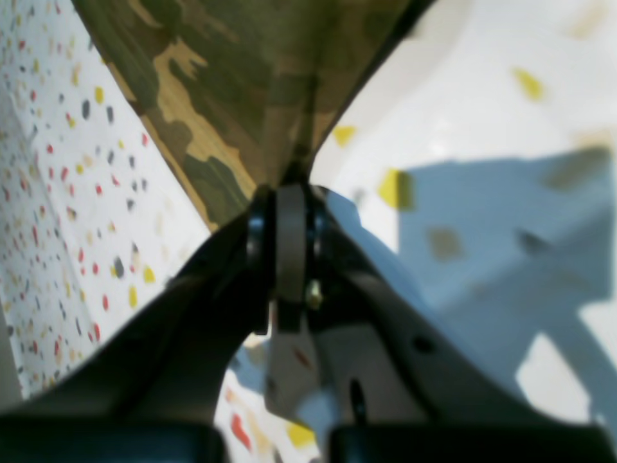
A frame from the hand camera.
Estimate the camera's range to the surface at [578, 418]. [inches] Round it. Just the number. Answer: 4
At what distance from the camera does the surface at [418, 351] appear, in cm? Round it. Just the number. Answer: 6
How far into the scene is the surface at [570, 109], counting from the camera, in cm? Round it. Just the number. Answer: 9
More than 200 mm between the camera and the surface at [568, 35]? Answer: no
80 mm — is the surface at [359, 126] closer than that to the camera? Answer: no
